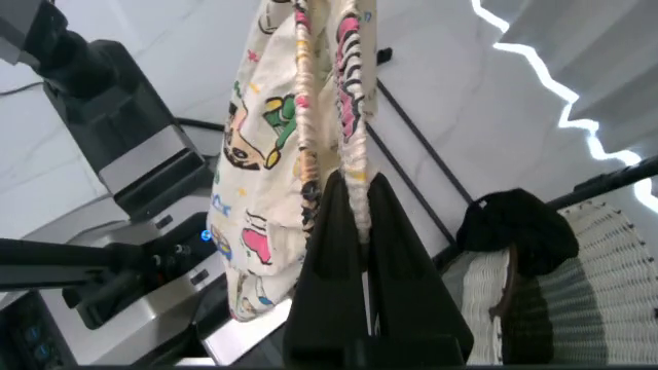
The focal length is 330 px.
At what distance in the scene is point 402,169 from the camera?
1.128 meters

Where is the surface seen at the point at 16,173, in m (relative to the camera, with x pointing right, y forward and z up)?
(-0.902, 0.958, 0.033)

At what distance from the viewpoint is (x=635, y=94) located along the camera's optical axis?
1.059 metres

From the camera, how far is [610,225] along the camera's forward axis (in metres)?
0.690

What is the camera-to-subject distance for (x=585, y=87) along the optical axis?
119.1 cm

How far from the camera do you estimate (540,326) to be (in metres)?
0.864

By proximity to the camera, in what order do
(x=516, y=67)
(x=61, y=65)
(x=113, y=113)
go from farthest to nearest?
(x=516, y=67) > (x=113, y=113) > (x=61, y=65)

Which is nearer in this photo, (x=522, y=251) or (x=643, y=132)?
(x=522, y=251)

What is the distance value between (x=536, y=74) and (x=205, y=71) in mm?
1267

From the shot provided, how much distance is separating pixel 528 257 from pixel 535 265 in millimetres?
37

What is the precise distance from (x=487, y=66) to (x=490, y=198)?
0.877m

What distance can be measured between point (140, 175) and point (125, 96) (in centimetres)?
14.6

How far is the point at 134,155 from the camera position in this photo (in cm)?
53.1

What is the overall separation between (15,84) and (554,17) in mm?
1814

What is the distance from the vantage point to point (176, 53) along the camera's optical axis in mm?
1158

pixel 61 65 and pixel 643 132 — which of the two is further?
pixel 643 132

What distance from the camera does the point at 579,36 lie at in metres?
1.119

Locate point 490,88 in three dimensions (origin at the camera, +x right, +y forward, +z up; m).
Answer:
(0.641, 1.272, 0.370)

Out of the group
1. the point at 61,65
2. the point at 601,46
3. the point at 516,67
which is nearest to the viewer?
the point at 61,65

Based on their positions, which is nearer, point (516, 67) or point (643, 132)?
point (643, 132)

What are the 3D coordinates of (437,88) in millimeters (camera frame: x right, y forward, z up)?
(425, 1252, 362)

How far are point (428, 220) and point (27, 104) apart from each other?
1.311 m

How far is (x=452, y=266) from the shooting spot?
82.9 cm
